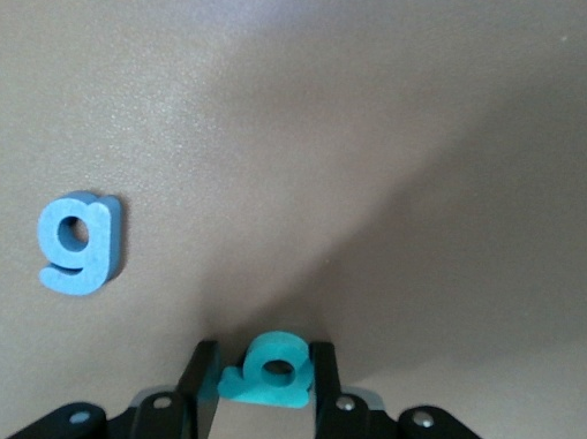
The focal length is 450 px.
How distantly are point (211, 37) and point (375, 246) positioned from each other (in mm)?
83

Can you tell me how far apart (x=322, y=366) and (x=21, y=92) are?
0.128 m

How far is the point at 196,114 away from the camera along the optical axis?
13.8cm

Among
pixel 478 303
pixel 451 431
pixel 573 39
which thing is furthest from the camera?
pixel 478 303

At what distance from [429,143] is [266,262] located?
6.5cm

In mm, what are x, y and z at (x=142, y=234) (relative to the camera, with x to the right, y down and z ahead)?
(-50, 5, 149)

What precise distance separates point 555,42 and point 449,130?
0.039 metres

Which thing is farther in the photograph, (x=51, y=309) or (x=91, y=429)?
(x=51, y=309)

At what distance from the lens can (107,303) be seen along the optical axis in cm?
15.5

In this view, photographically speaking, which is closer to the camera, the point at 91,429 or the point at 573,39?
the point at 91,429

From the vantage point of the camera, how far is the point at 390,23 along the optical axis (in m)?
0.129

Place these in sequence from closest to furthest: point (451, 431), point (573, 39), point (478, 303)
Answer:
1. point (451, 431)
2. point (573, 39)
3. point (478, 303)

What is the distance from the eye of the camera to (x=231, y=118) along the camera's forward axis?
0.138m

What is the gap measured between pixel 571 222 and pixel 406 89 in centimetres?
6.9

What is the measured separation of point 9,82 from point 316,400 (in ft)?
0.439

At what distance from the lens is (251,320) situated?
0.508ft

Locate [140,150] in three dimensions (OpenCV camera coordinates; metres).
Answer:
(-0.049, -0.022, 0.142)

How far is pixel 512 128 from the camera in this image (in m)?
0.135

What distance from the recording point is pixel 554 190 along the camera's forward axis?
14.0cm

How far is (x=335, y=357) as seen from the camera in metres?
0.145

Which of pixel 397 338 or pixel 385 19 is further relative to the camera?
pixel 397 338

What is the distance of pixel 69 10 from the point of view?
0.433 feet

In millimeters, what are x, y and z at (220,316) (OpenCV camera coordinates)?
(-25, 33, 155)
